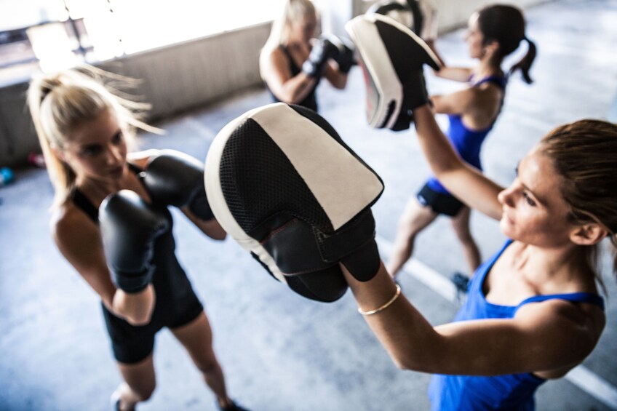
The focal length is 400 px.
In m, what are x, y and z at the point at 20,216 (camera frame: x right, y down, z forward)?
(-2.59, 0.10, 3.62)

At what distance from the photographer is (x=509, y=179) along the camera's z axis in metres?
3.73

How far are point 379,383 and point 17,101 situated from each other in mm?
4521

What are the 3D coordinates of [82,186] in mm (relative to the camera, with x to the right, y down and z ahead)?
(-839, -70, 1497)

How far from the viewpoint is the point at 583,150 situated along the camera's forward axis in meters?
0.92

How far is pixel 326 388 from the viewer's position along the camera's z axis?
2.13m

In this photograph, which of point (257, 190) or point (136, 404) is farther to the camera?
point (136, 404)

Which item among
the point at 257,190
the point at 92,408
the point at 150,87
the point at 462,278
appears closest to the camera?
the point at 257,190

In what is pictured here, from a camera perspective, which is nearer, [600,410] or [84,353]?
[600,410]

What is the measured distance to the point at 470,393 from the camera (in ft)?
3.82

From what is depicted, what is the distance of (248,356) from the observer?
2318 mm

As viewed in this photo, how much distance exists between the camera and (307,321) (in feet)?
8.25

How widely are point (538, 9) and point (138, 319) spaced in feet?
36.8

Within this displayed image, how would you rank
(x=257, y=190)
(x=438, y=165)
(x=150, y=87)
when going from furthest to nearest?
(x=150, y=87) → (x=438, y=165) → (x=257, y=190)

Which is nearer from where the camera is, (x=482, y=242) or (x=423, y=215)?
(x=423, y=215)

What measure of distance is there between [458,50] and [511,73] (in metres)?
4.92

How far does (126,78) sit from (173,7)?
1239 mm

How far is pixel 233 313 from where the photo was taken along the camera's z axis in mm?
2592

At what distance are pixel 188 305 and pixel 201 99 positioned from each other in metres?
4.38

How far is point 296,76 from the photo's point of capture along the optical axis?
2967mm

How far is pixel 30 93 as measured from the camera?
1448 mm

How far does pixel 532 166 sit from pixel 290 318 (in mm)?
1859

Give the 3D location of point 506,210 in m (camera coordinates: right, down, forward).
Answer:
(0.53, 0.01, 1.08)
